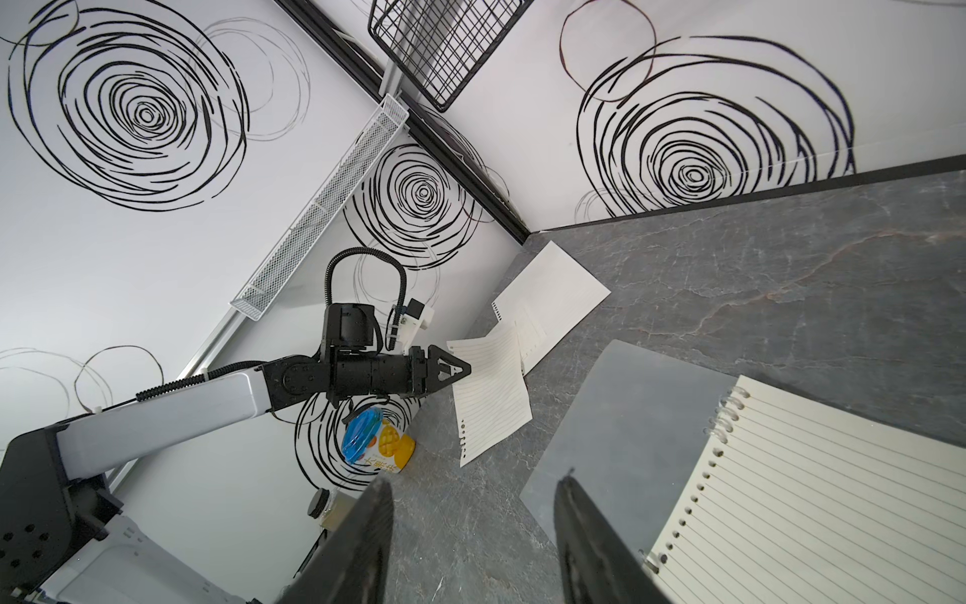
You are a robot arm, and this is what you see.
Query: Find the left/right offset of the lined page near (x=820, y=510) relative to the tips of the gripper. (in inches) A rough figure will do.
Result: 8 right
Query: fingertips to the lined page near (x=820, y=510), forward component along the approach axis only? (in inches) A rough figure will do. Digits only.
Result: 3
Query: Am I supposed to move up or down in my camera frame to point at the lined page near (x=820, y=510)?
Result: down
